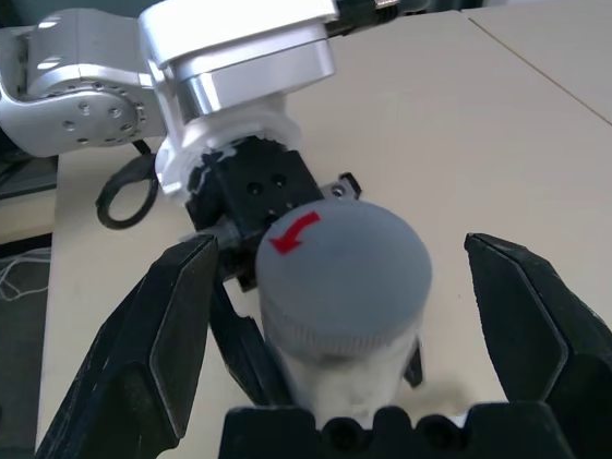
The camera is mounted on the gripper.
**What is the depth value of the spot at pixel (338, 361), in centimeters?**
About 12.2 centimeters.

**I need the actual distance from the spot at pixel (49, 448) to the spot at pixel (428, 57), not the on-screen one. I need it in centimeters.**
About 69.6 centimeters.

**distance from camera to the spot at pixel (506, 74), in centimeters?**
About 61.3 centimeters.

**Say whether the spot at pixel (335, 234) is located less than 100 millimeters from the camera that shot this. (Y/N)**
N.

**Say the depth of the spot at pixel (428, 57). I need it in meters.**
About 0.652 meters.

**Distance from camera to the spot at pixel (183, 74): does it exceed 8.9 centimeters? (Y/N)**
Y.

